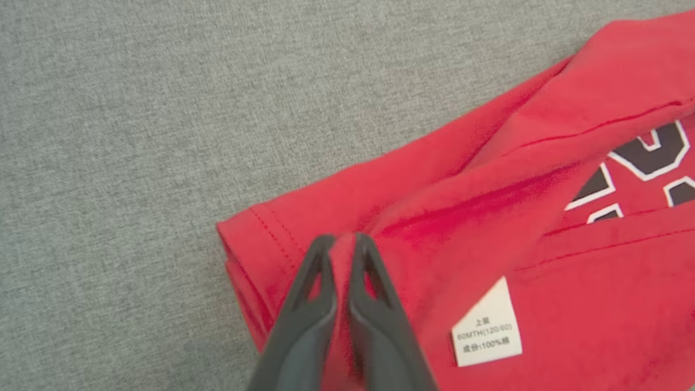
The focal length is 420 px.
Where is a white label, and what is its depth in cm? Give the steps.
Pixel: (487, 333)
Edge pixels: (452, 329), (514, 315)
Size in the image = sqrt((514 - 452)**2 + (329 - 315)**2) = 64 px
True size ~ 2.6 cm
Depth = focal length * true size / size in the image = 420 * 2.6 / 64 = 17.1 cm
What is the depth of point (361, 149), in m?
0.171
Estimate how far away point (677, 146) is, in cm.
19.8
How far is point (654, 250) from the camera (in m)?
0.186
